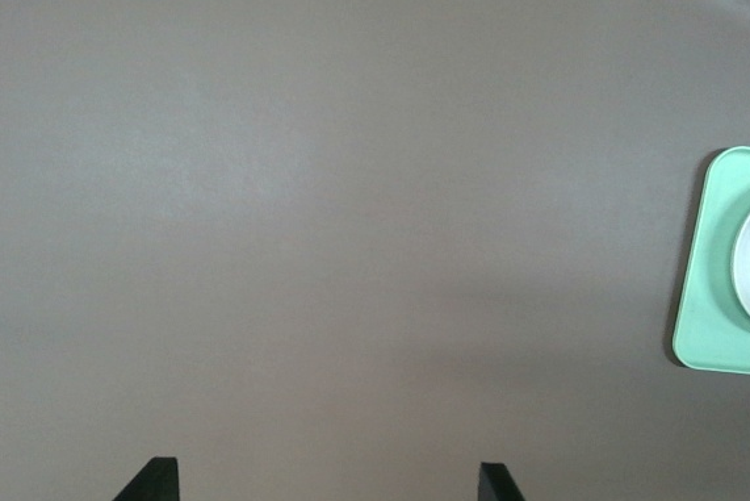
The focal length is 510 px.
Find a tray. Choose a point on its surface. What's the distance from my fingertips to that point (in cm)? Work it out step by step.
Where the fingertips would meet: pixel (329, 491), depth ~ 16.4 cm
Tray: pixel (717, 338), depth ~ 61.9 cm
Forward = object depth - fingertip depth = 61.9 - 16.4 = 45.5 cm
Right of the fingertips ~ 44.8 cm
Down from the fingertips ~ -1.4 cm
Total distance = sqrt(forward**2 + right**2 + down**2) = sqrt(45.5**2 + 44.8**2 + (-1.4)**2) = 63.9 cm
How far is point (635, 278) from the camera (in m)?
0.613
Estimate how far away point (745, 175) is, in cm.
59.1
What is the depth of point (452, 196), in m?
0.597
